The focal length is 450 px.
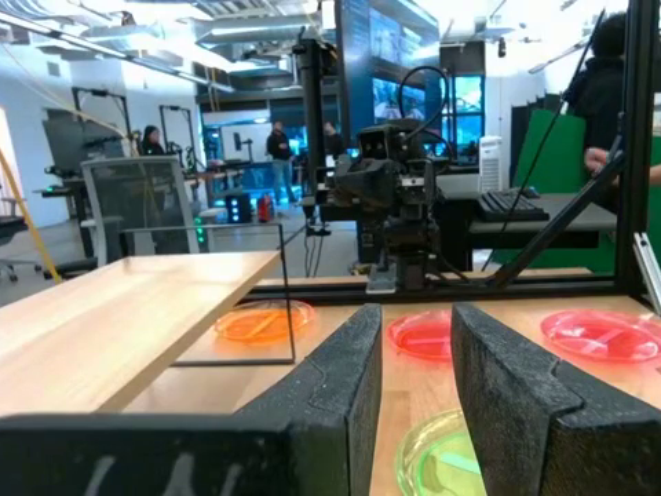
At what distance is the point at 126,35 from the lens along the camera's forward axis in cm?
499.2

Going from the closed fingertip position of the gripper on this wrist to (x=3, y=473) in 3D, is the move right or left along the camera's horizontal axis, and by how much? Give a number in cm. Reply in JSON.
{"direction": "left", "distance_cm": 4.8}

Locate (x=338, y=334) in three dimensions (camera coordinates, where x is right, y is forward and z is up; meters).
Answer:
(0.002, 0.087, -0.017)

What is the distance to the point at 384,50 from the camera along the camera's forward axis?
114.6 cm

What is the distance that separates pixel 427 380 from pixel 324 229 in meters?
0.761

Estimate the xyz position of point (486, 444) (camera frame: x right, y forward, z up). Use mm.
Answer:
(29, 79, -36)

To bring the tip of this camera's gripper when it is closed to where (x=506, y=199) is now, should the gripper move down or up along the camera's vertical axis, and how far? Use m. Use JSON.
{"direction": "up", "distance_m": 0.160}

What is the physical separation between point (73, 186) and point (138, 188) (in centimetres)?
151.2

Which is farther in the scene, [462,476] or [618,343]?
[618,343]

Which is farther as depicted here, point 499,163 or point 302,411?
point 499,163

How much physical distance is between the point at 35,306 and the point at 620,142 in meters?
0.799

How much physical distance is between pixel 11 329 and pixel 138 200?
7.034 ft

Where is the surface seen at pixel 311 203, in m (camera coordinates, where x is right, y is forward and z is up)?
(-0.044, 1.162, 0.115)

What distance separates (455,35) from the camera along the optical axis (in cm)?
481.7

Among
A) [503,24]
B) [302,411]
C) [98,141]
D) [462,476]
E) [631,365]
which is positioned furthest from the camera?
[503,24]

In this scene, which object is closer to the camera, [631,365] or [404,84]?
[631,365]

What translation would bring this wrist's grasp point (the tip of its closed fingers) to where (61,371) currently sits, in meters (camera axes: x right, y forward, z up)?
(-0.178, 0.168, -0.052)

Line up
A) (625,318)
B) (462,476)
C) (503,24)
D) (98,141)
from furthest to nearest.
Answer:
(503,24) > (98,141) > (625,318) > (462,476)

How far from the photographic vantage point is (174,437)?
0.036 meters

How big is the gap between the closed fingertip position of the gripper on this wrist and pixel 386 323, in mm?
583

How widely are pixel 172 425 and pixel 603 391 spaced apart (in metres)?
0.056

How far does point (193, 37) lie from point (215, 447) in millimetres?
5693

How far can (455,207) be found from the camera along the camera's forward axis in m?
1.061

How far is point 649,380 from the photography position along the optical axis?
44.2cm

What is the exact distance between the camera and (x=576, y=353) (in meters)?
0.518

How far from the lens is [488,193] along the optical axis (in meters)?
1.334

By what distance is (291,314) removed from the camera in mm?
664
